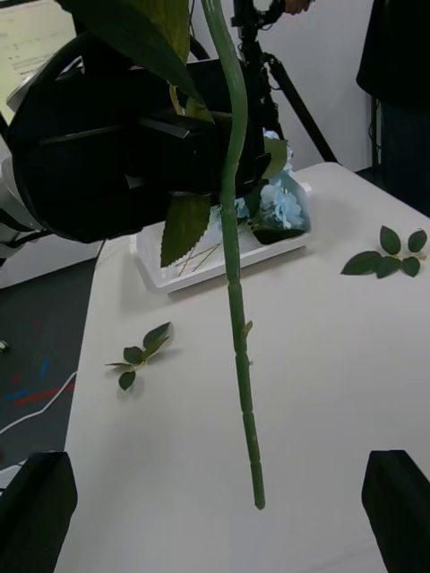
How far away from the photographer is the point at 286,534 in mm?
355

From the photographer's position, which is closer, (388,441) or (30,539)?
(30,539)

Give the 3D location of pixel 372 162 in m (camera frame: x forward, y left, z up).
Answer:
(2.359, -1.091, 0.846)

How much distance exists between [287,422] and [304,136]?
2104mm

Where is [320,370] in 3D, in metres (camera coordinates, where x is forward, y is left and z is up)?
(0.493, -0.154, -0.116)

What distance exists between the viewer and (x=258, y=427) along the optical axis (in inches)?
17.81

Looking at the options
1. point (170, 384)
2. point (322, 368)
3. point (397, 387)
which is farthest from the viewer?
point (170, 384)

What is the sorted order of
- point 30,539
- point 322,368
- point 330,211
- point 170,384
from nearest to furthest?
point 30,539 < point 322,368 < point 170,384 < point 330,211

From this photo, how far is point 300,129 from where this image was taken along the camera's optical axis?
214.2cm

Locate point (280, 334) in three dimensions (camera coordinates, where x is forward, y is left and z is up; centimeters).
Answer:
(56.6, -11.3, -7.5)

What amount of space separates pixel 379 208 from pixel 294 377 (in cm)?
47.4

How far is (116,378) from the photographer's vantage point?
59.3 centimetres

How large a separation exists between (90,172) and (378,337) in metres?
0.48

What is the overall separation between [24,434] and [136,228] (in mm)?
1645

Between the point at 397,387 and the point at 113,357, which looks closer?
the point at 397,387

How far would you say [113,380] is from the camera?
0.59m

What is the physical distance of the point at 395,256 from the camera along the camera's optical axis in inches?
24.54

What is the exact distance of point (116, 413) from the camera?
53.6 centimetres

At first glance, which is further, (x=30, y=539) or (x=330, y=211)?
(x=330, y=211)

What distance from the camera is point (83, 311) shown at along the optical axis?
205.8 centimetres

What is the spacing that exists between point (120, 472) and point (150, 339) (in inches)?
8.81

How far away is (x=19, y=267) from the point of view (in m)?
2.43

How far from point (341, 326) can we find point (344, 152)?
209.8 centimetres
